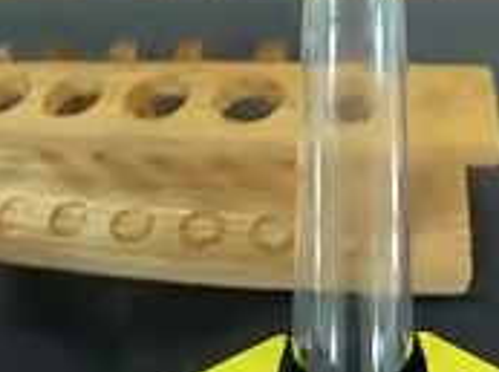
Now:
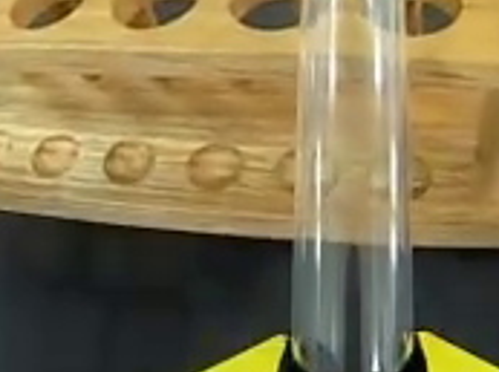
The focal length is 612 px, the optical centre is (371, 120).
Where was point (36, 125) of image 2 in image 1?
[50, 194]
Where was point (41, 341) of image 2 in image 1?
[54, 371]
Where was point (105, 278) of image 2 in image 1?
[109, 320]
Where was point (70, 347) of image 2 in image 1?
out of view
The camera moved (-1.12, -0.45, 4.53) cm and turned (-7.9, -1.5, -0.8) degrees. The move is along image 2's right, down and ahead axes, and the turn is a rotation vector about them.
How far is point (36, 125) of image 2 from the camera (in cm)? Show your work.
In image 1: (50, 194)
Lens distortion: too large to triangulate
Depth ~ 19.8 cm
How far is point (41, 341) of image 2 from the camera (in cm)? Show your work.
In image 1: (54, 371)
Lens distortion: too large to triangulate
Depth ~ 16.6 cm
